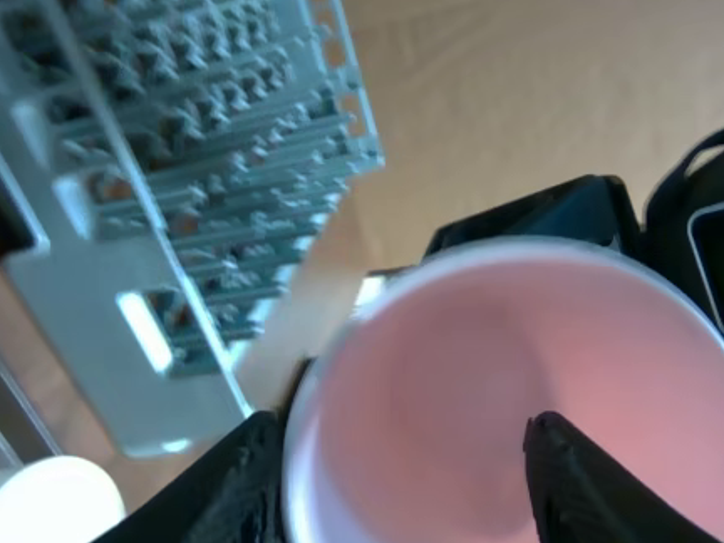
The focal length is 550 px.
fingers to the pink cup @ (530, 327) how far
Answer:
approximately 4.2cm
